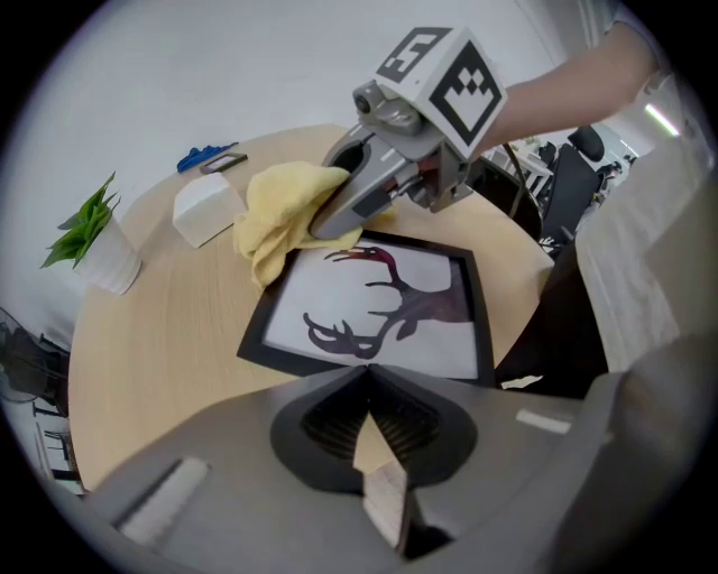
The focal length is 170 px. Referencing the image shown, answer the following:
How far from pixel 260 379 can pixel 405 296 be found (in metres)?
0.137

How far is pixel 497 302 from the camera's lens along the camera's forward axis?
6.11 inches

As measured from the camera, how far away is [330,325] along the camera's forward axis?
0.128 m

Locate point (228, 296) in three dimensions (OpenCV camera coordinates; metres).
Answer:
(-0.134, 0.011, 0.143)

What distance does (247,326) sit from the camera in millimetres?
118

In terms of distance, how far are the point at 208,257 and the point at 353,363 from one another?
0.710ft

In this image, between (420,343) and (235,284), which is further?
(235,284)

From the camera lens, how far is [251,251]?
11.4 cm

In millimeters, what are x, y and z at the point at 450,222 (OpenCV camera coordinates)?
(129, -93, 222)

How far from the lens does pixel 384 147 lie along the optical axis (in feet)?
0.348

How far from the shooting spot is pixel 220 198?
0.163m

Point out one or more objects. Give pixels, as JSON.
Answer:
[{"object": "table", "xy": [168, 326]}]

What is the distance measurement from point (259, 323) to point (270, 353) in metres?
0.027

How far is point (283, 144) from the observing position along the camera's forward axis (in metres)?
0.424

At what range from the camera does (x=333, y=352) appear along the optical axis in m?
0.118

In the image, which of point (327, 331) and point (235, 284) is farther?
point (235, 284)

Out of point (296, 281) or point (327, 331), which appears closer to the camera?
point (327, 331)

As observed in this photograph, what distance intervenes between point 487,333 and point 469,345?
23 millimetres
